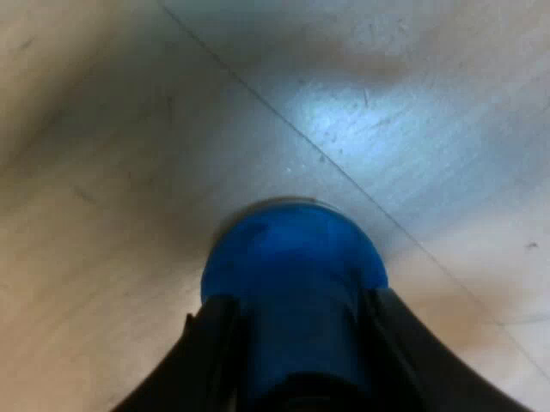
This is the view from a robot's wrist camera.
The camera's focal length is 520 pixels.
(1) 5 cm: is the blue tamper at (291, 257) farther than that from the camera? Reply YES or NO.
Solution: YES
(2) What's the camera's distance to the desk at (103, 172)? [cm]
Solution: Maybe 13.7 cm.
(3) Could you estimate how far pixel (509, 219) is from the camera? [cm]
Solution: Estimated at 14.6 cm.
(4) Please tell me the depth of pixel (105, 96) as seen from the camera. [cm]
Solution: Maybe 13.3 cm.
(5) depth from camera for pixel (393, 342)
[cm]
Solution: The camera is 9.3 cm from pixel (393, 342).
(6) The desk at (103, 172) and the blue tamper at (291, 257): distance? [cm]
Solution: They're about 5.6 cm apart.
(7) Quick check: how far is pixel (105, 96) from pixel (393, 342)? [cm]
Solution: Around 9.3 cm, point to point.
